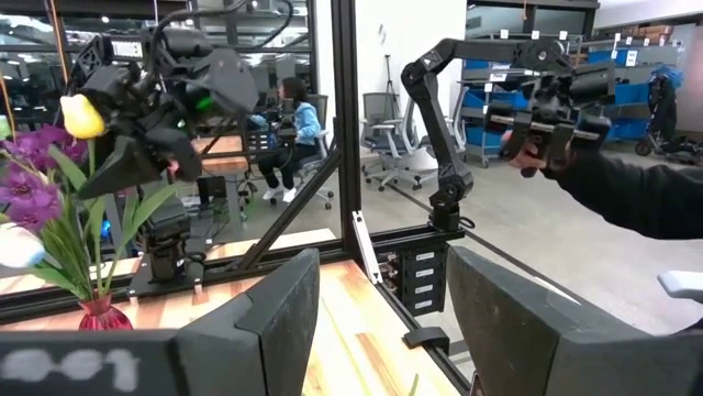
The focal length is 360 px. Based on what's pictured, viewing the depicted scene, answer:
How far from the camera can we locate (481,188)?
4.217 m

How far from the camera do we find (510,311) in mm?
71

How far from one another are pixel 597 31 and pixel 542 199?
3361mm

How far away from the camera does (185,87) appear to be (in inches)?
16.52

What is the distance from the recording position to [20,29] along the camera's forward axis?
337.2 cm

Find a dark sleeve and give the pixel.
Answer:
[625, 199]

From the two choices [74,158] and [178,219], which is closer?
[74,158]

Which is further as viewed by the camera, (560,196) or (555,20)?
(555,20)

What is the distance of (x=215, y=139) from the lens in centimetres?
213.2

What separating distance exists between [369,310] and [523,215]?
3.228 metres

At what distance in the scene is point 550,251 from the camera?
265.6cm

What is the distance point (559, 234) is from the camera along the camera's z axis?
9.609ft

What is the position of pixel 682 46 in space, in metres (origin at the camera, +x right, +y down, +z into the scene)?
(4.420, -2.072, 4.738)

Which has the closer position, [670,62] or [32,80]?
[32,80]

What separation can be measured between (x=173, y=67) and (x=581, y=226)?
348.9 cm

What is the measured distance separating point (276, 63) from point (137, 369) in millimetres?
4759

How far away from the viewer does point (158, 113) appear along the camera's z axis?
40.7 centimetres

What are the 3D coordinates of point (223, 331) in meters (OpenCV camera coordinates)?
(-0.022, 0.022, 0.059)

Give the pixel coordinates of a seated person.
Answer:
(308, 119)
